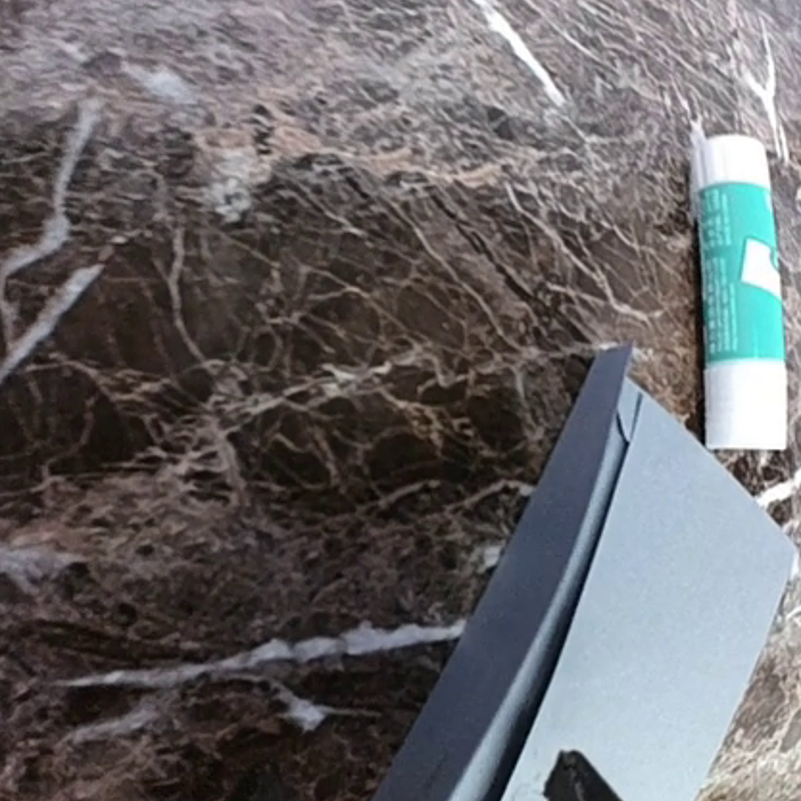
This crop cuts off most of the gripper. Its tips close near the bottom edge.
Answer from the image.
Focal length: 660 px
- what is distance of the teal-and-white glue stick seen at 730,175 to the camera
No need to be exact.
- I'd say 6 in.
- How far should you strafe to line up with the teal-and-white glue stick seen at 730,175? No need to be exact.
- 3 in to the right, more or less.
- I'm the arm. In my wrist camera, how far is the teal-and-white glue stick seen at 730,175 above or below where I'm pointing? No need to be exact.
- 3 in up relative to the gripper axis.
